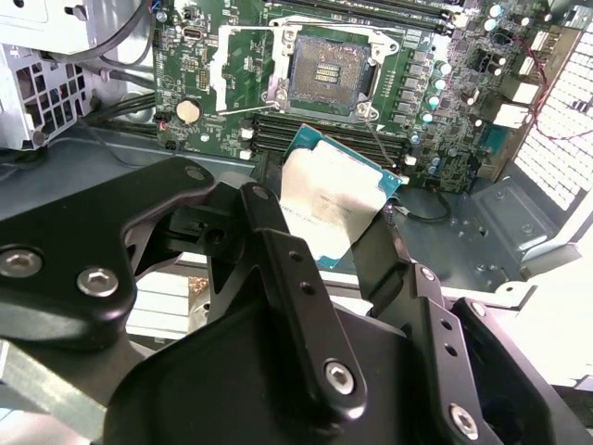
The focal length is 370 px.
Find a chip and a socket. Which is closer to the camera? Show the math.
Chip: pixel (337, 185), depth ≈ 14.3 cm
Socket: pixel (323, 74), depth ≈ 30.0 cm
Comparison: 14.3 < 30.0
Closer to the camera: chip
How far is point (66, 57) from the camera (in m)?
0.23
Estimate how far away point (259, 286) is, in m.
0.09
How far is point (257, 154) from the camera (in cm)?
33.9
